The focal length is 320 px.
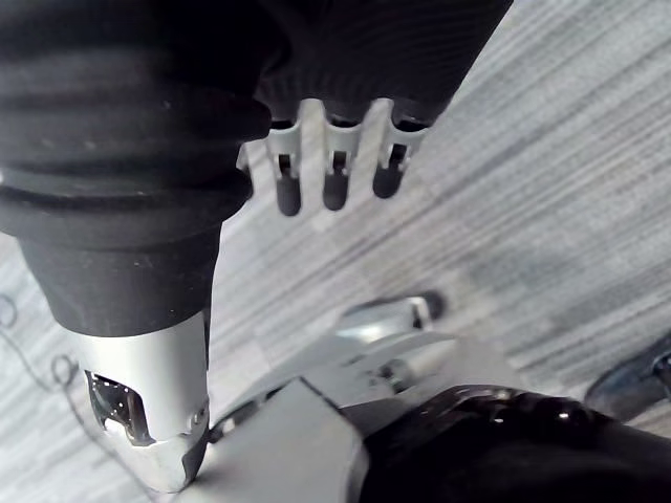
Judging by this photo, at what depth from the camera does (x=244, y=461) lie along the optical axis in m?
0.15

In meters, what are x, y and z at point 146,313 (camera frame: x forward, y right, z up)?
(0.064, -0.036, -0.010)

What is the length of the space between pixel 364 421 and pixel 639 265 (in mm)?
512

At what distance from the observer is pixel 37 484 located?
0.92m

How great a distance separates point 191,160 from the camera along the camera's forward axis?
0.05 metres

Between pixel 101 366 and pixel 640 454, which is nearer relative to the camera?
pixel 101 366

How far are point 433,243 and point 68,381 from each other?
1.01 metres

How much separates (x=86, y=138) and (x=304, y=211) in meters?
0.58

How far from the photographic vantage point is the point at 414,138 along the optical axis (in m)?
0.15

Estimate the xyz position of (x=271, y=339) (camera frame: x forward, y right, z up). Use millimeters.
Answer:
(640, -111, -147)

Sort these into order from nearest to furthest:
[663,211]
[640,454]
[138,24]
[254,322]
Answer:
[138,24]
[640,454]
[663,211]
[254,322]

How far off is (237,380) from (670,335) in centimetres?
71.9

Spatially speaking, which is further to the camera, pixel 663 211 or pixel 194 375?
pixel 663 211

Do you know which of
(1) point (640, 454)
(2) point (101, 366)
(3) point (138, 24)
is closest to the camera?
(3) point (138, 24)

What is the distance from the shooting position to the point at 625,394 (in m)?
0.45

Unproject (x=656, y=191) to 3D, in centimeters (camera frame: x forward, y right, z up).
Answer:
(43.5, 46.2, 10.5)

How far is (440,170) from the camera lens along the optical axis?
529 mm

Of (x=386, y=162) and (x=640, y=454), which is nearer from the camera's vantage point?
(x=640, y=454)

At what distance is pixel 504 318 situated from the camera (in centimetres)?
49.8

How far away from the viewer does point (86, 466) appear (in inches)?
32.94

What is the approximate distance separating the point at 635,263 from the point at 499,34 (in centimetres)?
40.5

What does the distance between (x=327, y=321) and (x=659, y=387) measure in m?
0.49

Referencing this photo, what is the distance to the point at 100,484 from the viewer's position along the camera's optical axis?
816mm
